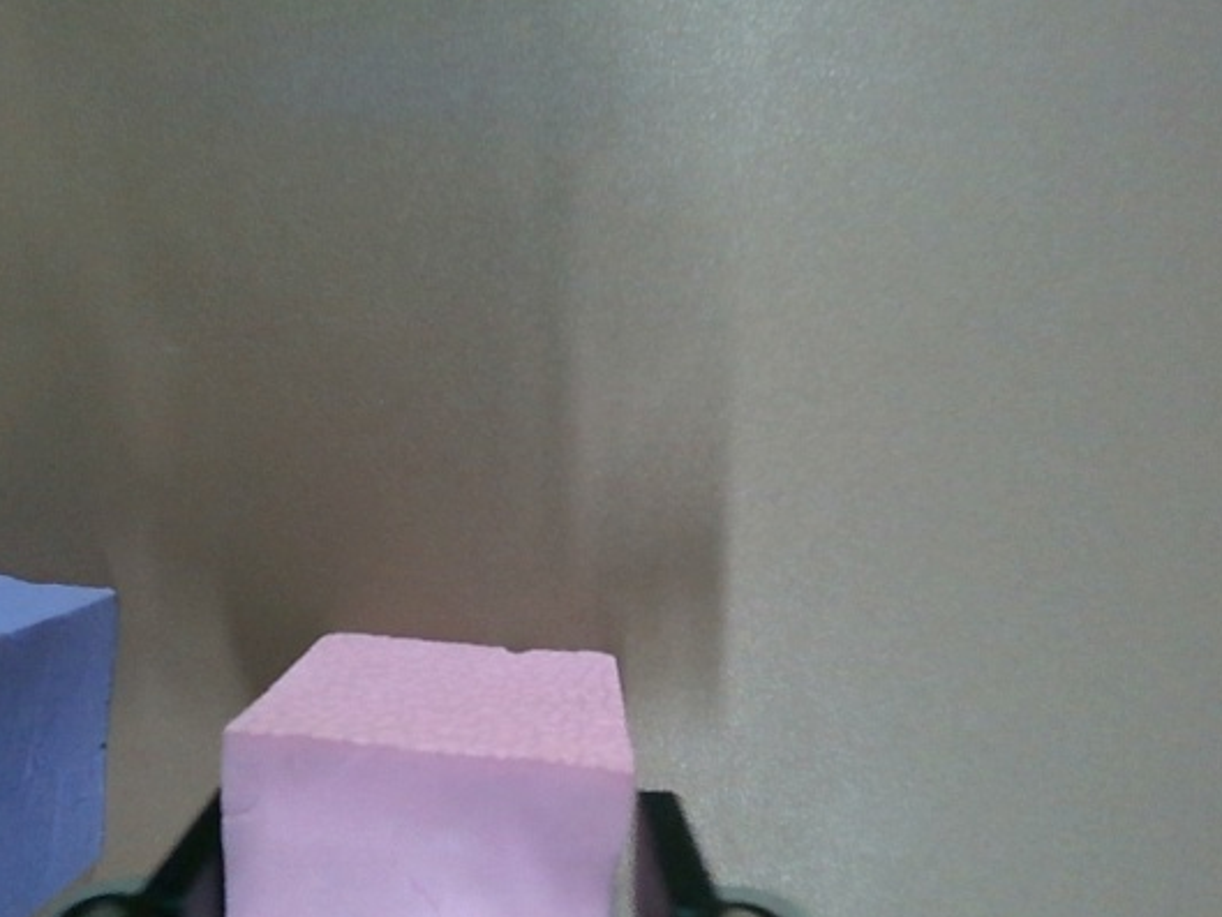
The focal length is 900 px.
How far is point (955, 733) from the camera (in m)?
0.178
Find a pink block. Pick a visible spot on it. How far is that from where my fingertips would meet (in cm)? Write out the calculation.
Where the fingertips would meet: pixel (447, 859), depth: about 16.4 cm
Pink block: pixel (428, 793), depth: about 12.2 cm
Forward = object depth - fingertip depth = 12.2 - 16.4 = -4.2 cm
Right of the fingertips: about 0.0 cm
Down from the fingertips: about -2.5 cm
Distance = sqrt(forward^2 + right^2 + down^2) = sqrt((-4.2)^2 + 0.0^2 + (-2.5)^2) = 4.9 cm
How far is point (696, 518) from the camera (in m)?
0.178
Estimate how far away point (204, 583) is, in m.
0.185
